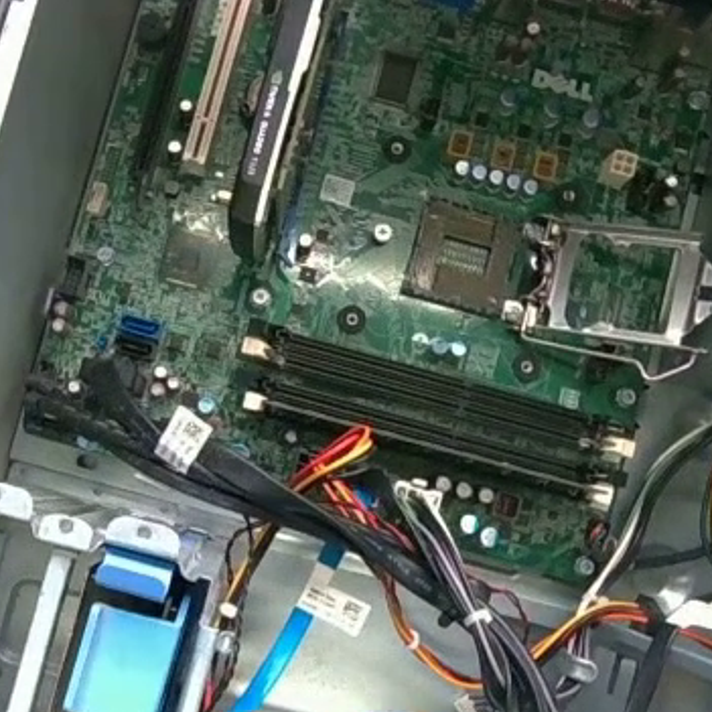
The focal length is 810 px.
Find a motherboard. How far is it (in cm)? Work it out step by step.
Location: (364, 151)
Opposite edges: (101, 141), (693, 320)
Apparent span = √((693 − 101)² + (320 − 141)²) = 618 px
Physical span ≈ 24.7 cm
Distance from the camera = focal length × physical span / apparent span = 810 × 24.7 / 618 = 32.4 cm
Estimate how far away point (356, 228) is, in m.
0.33
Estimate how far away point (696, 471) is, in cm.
33.7
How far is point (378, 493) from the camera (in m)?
0.28
